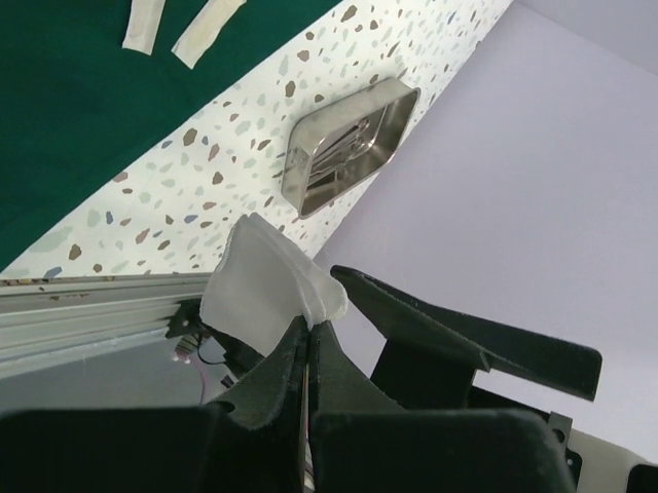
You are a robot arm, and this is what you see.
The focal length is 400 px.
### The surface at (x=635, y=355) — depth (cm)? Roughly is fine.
70 centimetres

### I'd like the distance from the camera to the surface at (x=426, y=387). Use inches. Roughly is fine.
8 inches

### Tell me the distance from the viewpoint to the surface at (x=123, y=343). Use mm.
520 millimetres

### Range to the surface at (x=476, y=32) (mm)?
729 millimetres

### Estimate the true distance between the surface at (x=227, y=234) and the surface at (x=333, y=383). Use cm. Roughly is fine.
49 centimetres

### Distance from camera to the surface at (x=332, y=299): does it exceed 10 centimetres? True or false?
true

